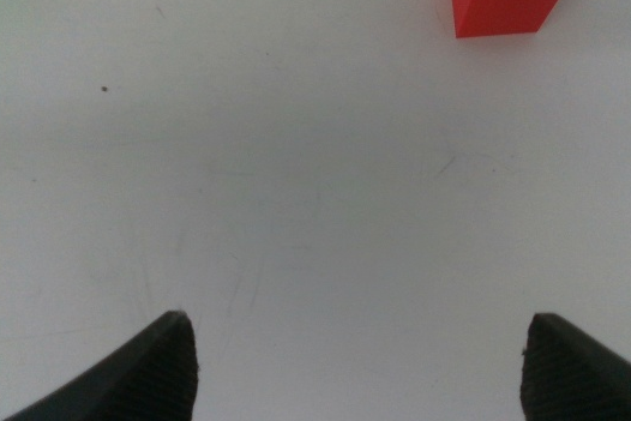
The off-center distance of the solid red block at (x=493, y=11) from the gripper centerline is 8.2 centimeters right.
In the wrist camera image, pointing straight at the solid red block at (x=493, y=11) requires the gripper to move up.
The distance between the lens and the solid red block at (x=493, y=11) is 30.0 centimeters.
